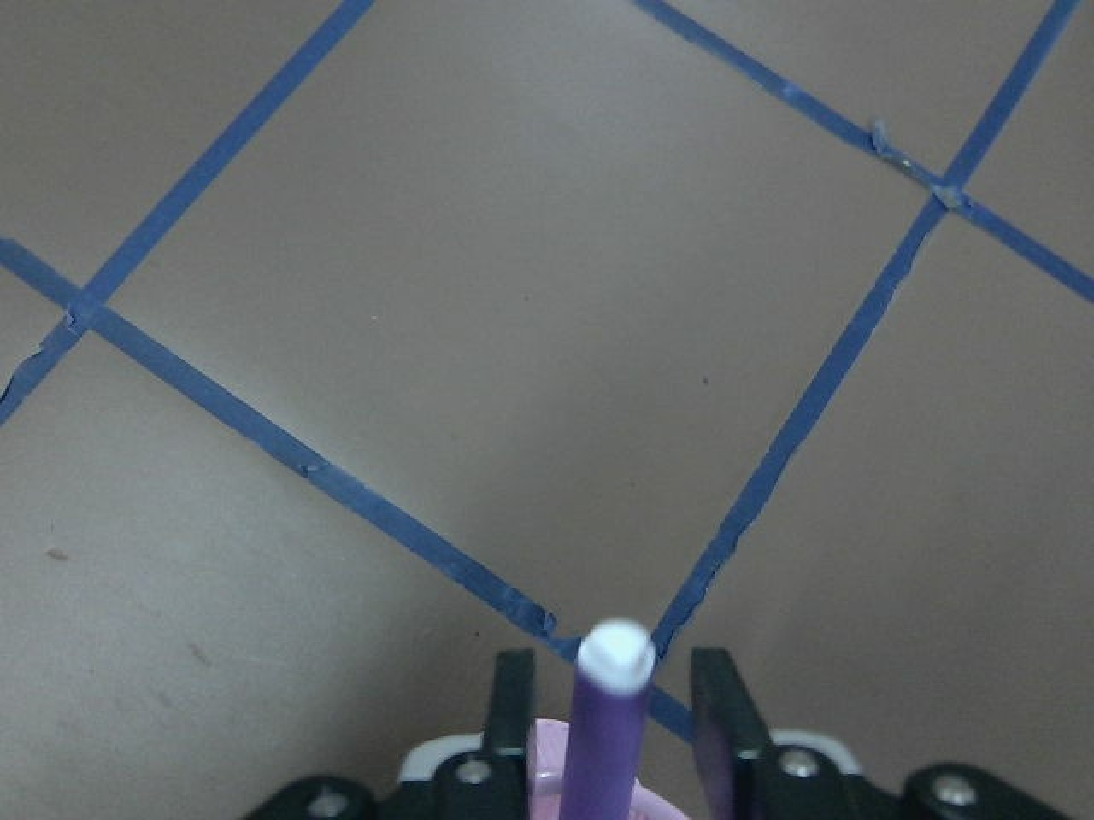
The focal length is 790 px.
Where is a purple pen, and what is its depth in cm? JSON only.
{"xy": [612, 665], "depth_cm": 16.2}
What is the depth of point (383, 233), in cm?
30.8
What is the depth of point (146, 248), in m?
0.298
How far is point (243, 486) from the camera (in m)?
0.283
